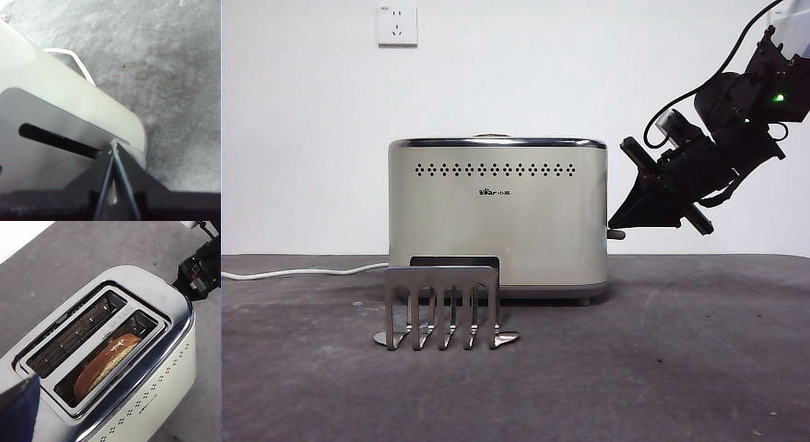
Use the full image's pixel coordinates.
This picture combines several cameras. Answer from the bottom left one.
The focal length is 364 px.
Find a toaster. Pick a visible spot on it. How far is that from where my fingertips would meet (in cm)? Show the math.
Where the fingertips would meet: at (132, 385), depth ≈ 13.3 cm
Toaster: at (103, 384), depth ≈ 39.3 cm
Ahead = object depth - fingertip depth = 39.3 - 13.3 = 26.0 cm
Right of the fingertips ≈ -3.1 cm
Down from the fingertips ≈ 5.2 cm
Total distance = √(ahead² + right² + down²) = √(26.0² + (-3.1)² + 5.2²) = 26.7 cm
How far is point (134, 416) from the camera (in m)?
0.424
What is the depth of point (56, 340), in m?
0.450
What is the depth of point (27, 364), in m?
0.427
